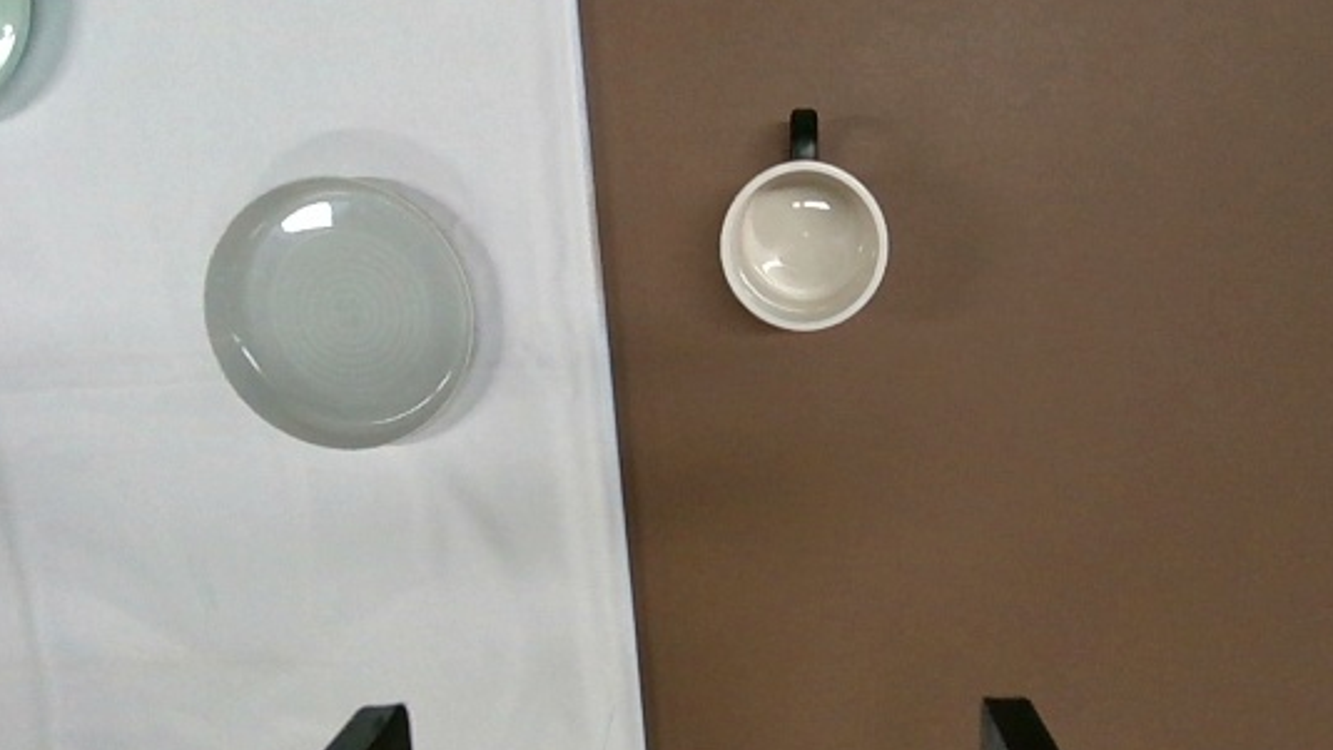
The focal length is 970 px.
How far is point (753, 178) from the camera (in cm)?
63.1
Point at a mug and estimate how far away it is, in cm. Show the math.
Pixel: (806, 245)
Edges: (754, 317), (851, 178)
Apparent size = √((851 − 754)² + (317 − 178)²) = 169 px
True size ≈ 10.4 cm
Depth = focal length × true size ÷ apparent size = 970 × 10.4 ÷ 169 = 59.7 cm
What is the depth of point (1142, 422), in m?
0.635
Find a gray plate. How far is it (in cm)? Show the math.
Pixel: (340, 310)
Edges: (205, 313), (477, 313)
Apparent size = 477 − 205 = 272 px
True size ≈ 18.6 cm
Depth = focal length × true size ÷ apparent size = 970 × 18.6 ÷ 272 = 66.3 cm
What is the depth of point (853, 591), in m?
0.670
